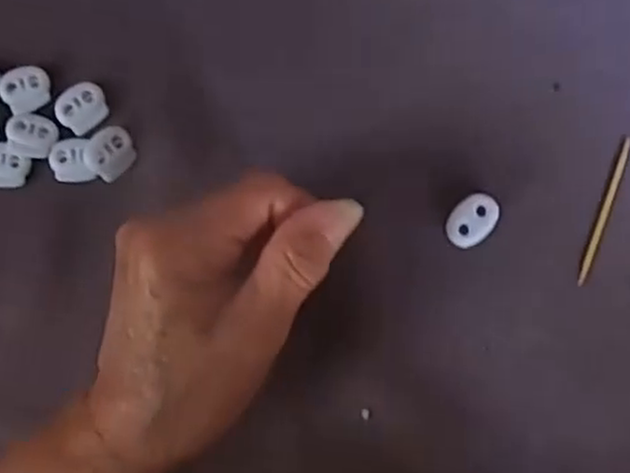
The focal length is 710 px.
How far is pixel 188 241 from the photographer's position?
234 mm

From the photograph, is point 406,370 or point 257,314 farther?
point 406,370

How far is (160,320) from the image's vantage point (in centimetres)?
23.2

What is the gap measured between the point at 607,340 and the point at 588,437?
0.129 ft

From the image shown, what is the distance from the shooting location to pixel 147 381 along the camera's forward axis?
236 mm

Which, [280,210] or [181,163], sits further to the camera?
[181,163]

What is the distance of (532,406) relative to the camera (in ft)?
1.00

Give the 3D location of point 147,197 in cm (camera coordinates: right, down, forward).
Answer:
(-7.1, -1.7, 29.8)

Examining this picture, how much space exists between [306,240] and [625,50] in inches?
6.47

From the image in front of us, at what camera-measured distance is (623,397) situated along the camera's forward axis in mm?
307

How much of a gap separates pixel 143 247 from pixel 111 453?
0.250 ft

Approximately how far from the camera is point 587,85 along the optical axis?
31.4 centimetres

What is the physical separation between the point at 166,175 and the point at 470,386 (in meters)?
0.15

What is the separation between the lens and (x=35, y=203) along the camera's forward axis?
296mm

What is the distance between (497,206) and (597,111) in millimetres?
56

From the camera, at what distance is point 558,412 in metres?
0.30

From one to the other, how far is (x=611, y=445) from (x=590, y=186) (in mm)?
103

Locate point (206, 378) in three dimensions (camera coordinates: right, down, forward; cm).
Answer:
(-3.7, 4.8, 23.8)

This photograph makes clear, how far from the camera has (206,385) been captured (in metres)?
0.24

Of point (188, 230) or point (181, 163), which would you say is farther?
point (181, 163)

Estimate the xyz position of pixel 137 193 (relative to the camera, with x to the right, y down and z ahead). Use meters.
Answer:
(-0.076, -0.019, 0.298)
